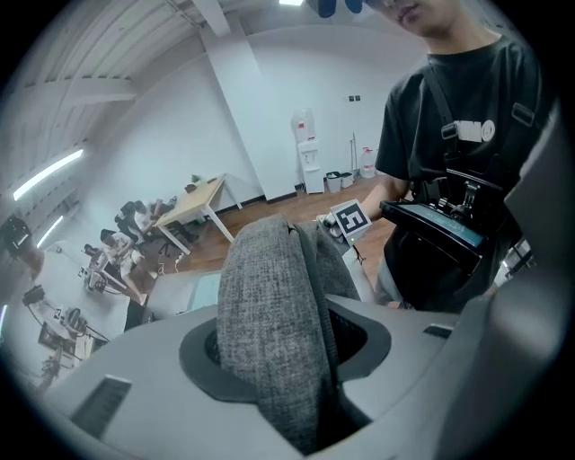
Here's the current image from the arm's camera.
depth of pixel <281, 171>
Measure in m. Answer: Close to 2.29 metres.
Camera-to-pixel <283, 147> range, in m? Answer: Looks like 2.07 metres.
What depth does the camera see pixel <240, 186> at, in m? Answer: Pixel <240, 186> sits about 2.46 metres away.
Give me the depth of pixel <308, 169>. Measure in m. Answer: The camera is 2.25 metres from pixel <308, 169>.
